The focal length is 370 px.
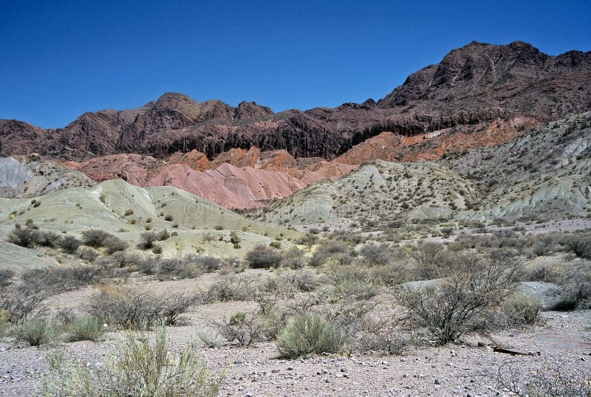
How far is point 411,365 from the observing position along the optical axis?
567 cm

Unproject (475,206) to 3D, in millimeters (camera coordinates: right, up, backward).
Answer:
(22611, -1068, -46500)

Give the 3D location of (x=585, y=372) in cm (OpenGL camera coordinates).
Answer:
(381, -229, -486)

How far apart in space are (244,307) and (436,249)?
12765mm

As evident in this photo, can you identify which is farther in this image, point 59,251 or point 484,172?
point 484,172

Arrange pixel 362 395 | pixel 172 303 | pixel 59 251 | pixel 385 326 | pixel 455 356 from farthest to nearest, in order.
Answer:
1. pixel 59 251
2. pixel 172 303
3. pixel 385 326
4. pixel 455 356
5. pixel 362 395

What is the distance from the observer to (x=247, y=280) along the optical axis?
58.0 feet

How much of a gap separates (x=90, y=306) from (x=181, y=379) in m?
7.65

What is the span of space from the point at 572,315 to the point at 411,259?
1208 cm

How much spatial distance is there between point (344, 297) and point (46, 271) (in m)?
14.8

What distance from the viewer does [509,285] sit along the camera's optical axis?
31.3 feet

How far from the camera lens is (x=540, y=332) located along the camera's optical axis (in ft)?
24.3

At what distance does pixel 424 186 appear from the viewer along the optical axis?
188 ft

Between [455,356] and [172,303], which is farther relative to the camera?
[172,303]

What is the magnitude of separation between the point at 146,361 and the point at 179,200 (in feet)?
129

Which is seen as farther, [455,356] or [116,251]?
[116,251]

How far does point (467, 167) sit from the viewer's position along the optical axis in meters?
64.3

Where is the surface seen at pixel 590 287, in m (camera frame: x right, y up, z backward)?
(7.42, -2.24, -9.30)

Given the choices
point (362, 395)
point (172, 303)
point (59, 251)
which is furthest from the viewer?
point (59, 251)

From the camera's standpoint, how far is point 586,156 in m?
44.5

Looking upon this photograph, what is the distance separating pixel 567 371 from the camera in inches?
193

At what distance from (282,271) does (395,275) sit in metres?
7.48

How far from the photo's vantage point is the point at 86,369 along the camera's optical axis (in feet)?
12.2
